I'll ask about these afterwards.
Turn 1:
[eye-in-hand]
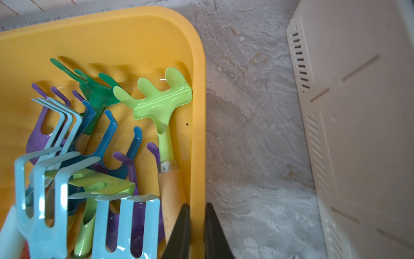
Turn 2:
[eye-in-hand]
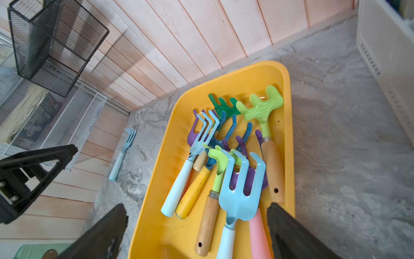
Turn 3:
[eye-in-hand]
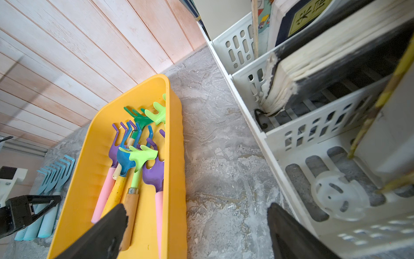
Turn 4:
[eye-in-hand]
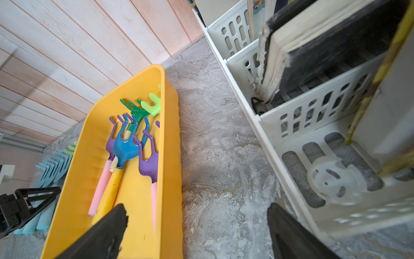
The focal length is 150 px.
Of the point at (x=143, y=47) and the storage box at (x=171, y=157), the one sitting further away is the point at (x=143, y=47).
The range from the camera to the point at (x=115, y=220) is 8.2 cm.
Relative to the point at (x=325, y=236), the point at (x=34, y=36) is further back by 25.5 cm.
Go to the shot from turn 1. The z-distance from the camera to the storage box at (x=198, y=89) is 8.7 cm.
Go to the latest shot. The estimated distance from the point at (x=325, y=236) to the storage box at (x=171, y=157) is 17.2 cm.
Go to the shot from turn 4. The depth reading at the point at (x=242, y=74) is 19.4 cm.
